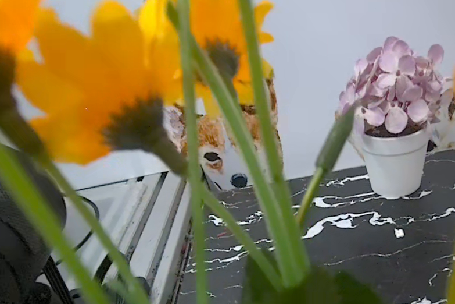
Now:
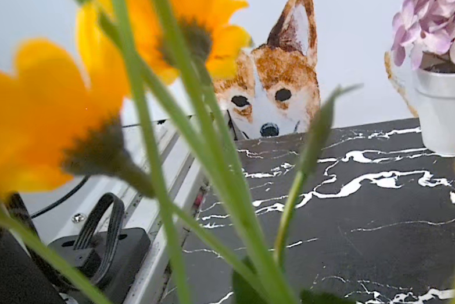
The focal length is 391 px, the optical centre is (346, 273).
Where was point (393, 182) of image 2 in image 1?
[349, 223]
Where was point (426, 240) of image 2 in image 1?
[378, 269]
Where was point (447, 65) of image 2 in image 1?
[383, 132]
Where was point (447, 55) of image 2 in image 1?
[383, 125]
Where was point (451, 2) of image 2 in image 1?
[382, 86]
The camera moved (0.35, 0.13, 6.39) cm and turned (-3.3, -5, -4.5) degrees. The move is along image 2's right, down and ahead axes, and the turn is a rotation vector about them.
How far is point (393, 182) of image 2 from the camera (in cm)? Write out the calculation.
Match in image 1: (349, 223)
Lens distortion: small, but non-square pixels can throw off triangulation
Estimated depth: about 28.2 cm
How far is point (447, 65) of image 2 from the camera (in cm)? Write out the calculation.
Match in image 1: (383, 132)
Lens distortion: small, but non-square pixels can throw off triangulation
Estimated depth: about 26.5 cm
